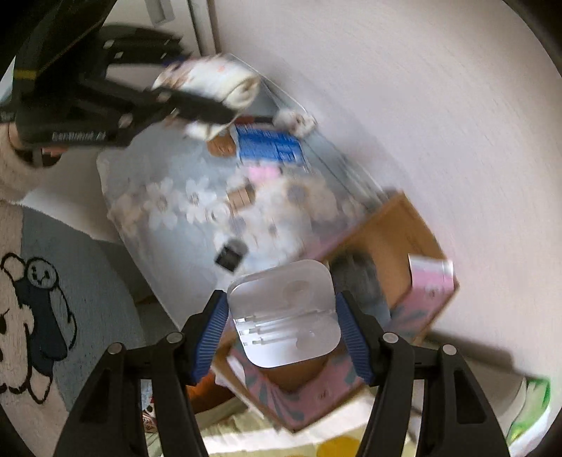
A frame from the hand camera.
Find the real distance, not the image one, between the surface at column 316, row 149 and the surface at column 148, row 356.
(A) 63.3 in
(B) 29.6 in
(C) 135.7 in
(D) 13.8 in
D
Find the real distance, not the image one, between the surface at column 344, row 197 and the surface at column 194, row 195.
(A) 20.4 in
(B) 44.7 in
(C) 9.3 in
C
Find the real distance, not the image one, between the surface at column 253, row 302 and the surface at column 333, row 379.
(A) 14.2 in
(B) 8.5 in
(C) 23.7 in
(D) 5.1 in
B
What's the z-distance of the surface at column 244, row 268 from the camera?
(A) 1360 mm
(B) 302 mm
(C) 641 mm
B
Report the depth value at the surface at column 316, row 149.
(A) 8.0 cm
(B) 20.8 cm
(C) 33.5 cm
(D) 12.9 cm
C
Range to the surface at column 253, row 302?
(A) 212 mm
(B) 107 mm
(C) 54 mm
B
